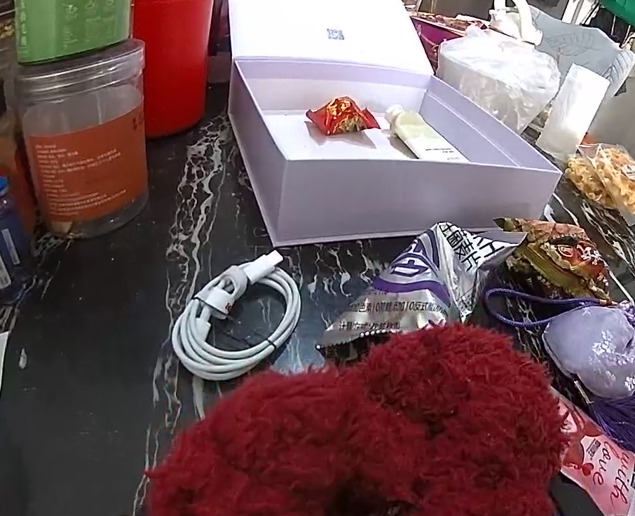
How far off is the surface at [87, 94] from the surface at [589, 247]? Best guess: 31.1cm.
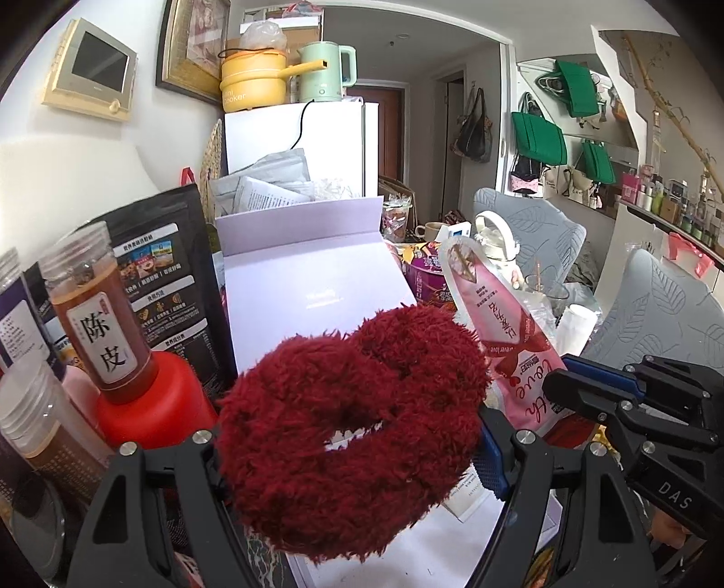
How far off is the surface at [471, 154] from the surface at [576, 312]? Best guess: 201.1cm.
